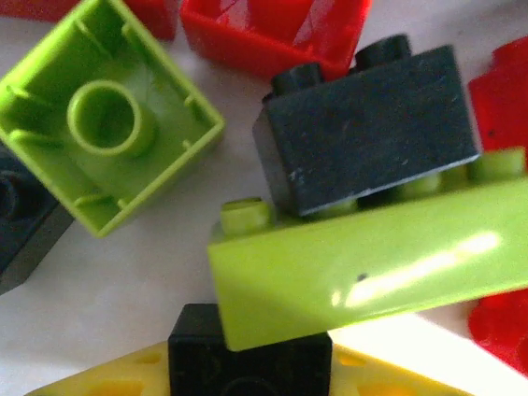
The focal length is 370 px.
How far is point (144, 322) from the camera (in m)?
0.094
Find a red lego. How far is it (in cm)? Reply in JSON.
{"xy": [264, 37], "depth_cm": 6.7}
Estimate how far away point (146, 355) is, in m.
0.082
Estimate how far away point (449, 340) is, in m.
0.098
